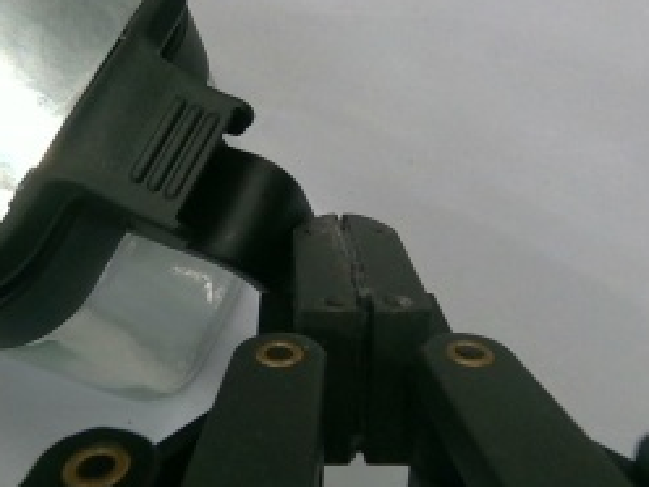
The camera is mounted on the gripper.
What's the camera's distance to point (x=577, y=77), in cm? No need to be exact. 18 centimetres.
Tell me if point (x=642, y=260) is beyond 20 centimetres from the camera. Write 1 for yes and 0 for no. 0
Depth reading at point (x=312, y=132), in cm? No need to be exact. 18 centimetres.
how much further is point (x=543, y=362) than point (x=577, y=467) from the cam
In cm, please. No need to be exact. 9 centimetres.
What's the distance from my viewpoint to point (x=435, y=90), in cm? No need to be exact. 18 centimetres.
